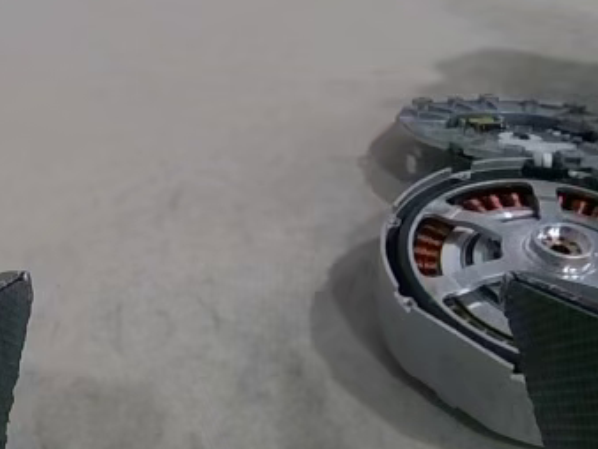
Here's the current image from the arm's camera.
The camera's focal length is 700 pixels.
the surface at 236,292 → the surface at 78,345 length (centimeters) ... 5.5
the surface at 236,292 depth (centimeters) ... 23.2
the surface at 78,345 vs the surface at 174,152 closest ... surface at 78,345
the surface at 384,179 rearward offset from the surface at 283,313 (centimeters) ... 5.9
